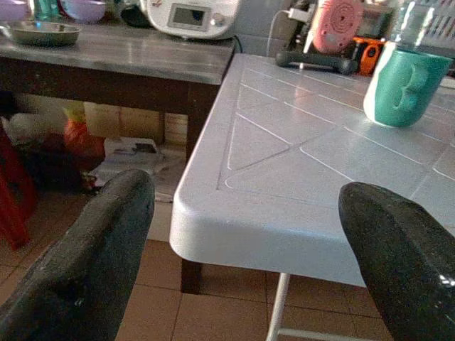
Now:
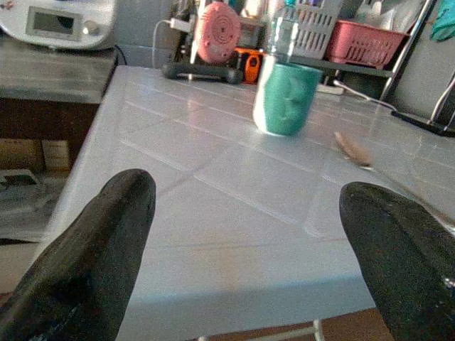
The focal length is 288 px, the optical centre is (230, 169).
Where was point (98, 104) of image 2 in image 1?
[218, 85]
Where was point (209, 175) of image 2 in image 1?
[312, 151]
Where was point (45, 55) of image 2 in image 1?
[178, 44]
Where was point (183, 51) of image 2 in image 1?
[297, 40]
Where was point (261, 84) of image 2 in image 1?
[377, 72]
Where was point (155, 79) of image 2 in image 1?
[268, 67]
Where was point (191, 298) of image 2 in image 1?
[286, 236]
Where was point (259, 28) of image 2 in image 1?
[384, 15]
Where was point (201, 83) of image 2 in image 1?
[312, 72]
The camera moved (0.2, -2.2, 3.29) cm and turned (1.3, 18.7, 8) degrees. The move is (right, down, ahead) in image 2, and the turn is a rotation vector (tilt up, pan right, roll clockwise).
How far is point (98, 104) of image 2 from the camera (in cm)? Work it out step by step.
Match in image 1: (218, 85)
Lens distortion: small
Without the rotation = (218, 85) rotated by (-1.3, -18.7, -8) degrees = (107, 95)
Disparity in x = 107 - 98 = 9 px, too small to triangulate
Depth ~ 47.9 cm
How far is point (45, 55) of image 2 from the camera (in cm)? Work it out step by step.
Match in image 1: (178, 44)
Lens distortion: small
Without the rotation = (178, 44) rotated by (-1.3, -18.7, -8) degrees = (52, 52)
Disparity in x = 52 - 45 = 7 px, too small to triangulate
Depth ~ 68.8 cm
